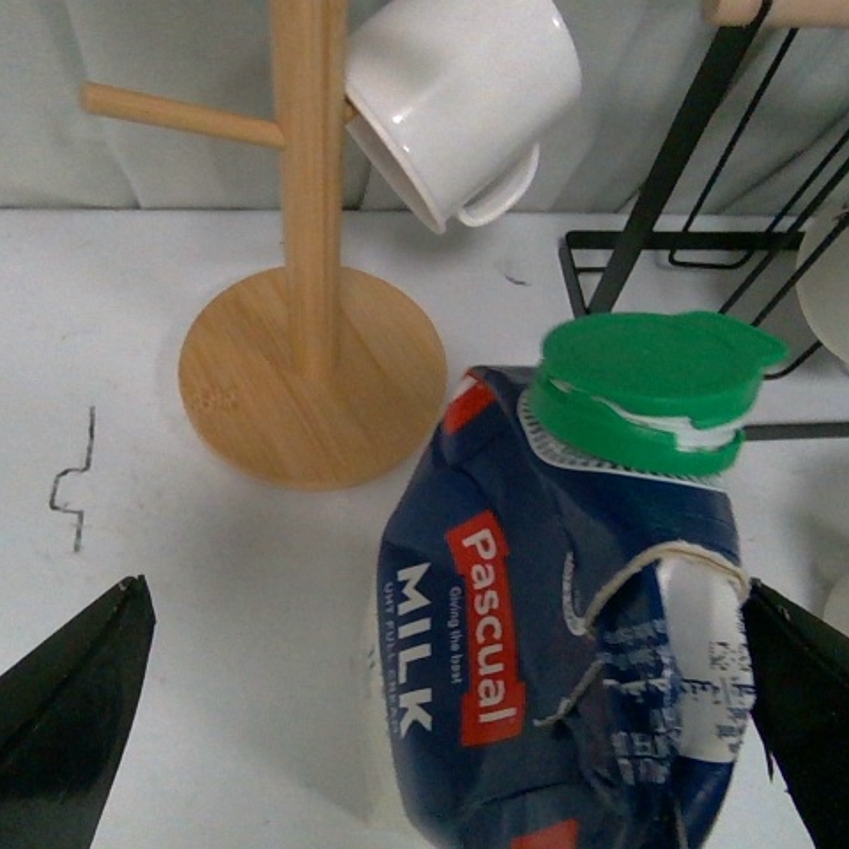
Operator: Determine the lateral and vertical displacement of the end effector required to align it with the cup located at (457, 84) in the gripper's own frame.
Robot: 2.0cm right, 5.5cm up
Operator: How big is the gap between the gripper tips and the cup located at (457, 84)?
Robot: Approx. 17.4cm
